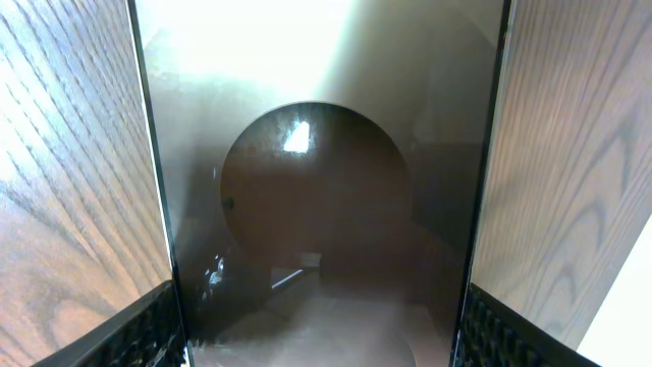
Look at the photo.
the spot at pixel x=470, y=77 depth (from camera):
2.9 inches.
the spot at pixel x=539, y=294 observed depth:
16.6 inches.
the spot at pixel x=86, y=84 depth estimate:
6.3 inches.
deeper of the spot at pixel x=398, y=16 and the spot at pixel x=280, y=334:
The spot at pixel x=280, y=334.
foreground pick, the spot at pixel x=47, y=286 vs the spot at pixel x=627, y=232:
The spot at pixel x=47, y=286.
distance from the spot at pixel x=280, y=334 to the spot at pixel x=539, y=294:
17.6 inches.
